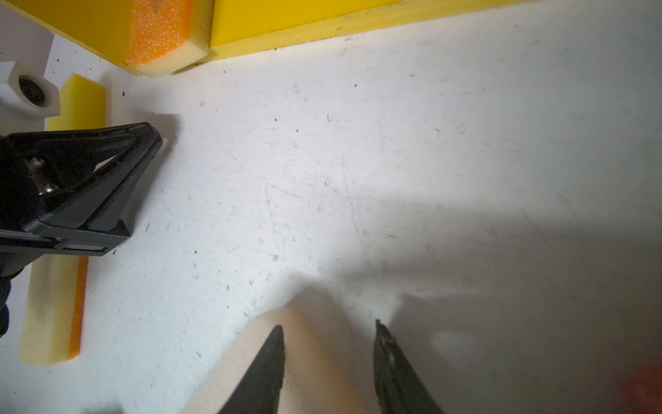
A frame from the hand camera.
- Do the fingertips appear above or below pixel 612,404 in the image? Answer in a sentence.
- In the image, the fingertips are above pixel 612,404.
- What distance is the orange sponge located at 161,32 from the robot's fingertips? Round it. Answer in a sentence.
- That's about 22 centimetres.
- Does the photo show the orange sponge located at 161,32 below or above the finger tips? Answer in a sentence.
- The orange sponge located at 161,32 appears above the finger tips in the photo.
